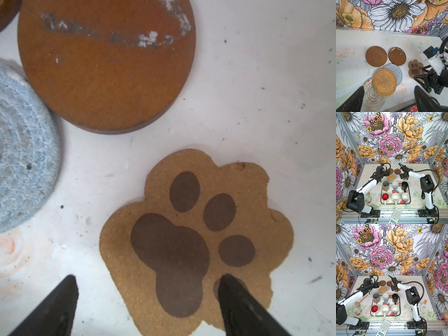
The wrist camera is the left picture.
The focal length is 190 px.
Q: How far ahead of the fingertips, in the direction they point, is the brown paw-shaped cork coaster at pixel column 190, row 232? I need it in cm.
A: about 3.4 centimetres
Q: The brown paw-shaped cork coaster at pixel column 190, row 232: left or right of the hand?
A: right
